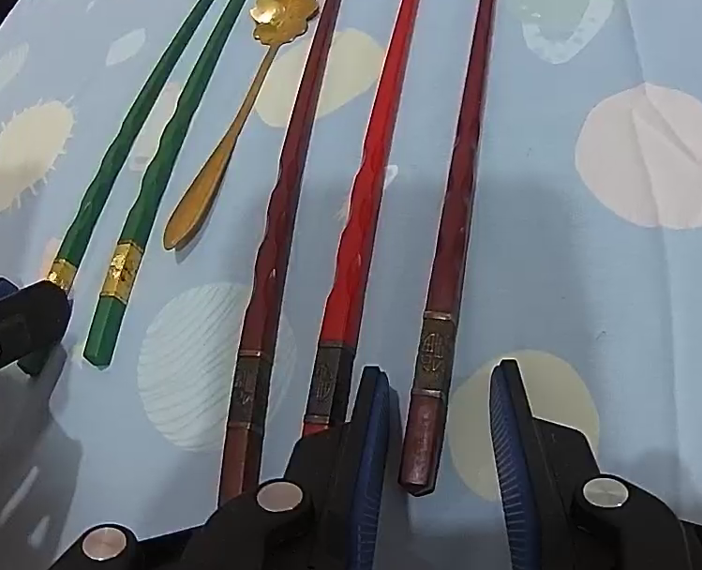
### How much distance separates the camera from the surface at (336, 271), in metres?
It's 0.147 metres away.

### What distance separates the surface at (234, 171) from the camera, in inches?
Close to 7.0 inches.

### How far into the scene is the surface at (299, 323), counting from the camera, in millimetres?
Approximately 145 millimetres.

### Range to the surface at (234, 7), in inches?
Close to 8.9 inches.

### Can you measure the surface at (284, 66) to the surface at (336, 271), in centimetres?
approx 9.2 centimetres

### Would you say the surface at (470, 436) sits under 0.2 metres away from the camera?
yes

